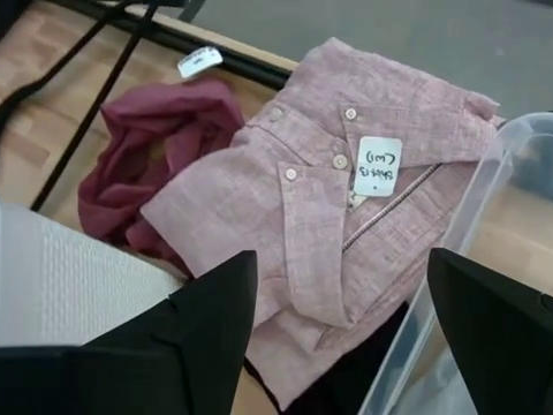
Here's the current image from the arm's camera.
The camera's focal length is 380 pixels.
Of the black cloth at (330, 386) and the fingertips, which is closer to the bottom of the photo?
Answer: the black cloth at (330, 386)
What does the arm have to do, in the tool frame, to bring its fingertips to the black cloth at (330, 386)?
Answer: 0.1 cm right, then 19.6 cm down, then 14.5 cm forward
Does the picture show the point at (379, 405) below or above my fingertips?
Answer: below
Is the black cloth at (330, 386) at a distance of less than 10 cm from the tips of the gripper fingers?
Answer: no
